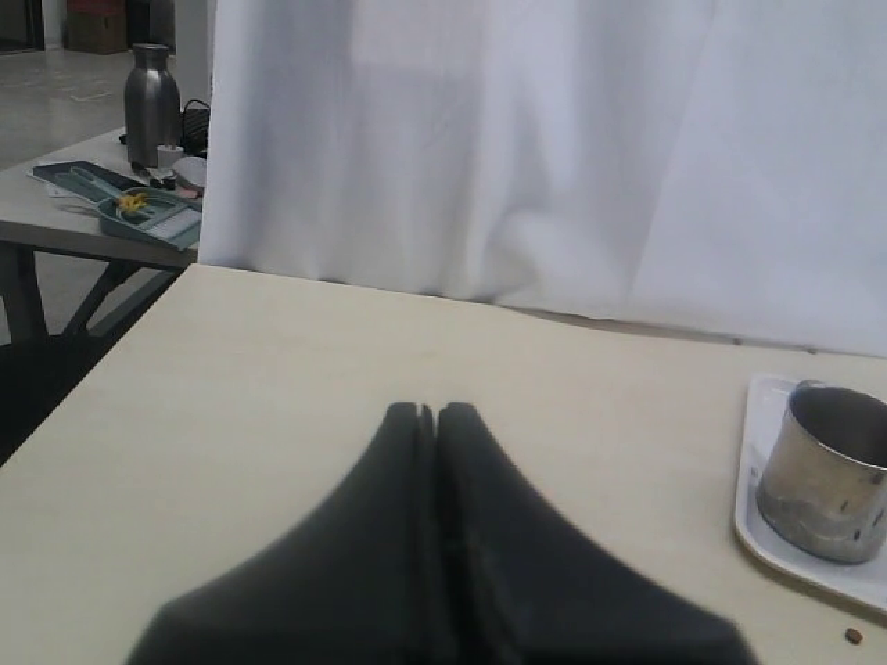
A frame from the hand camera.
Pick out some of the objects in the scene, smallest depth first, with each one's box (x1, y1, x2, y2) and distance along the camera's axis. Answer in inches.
metal cup: [757, 381, 887, 564]; 16.2 in
white tray: [735, 374, 887, 614]; 23.7 in
white curtain: [201, 0, 887, 355]; 24.8 in
metal water bottle: [125, 43, 182, 168]; 38.3 in

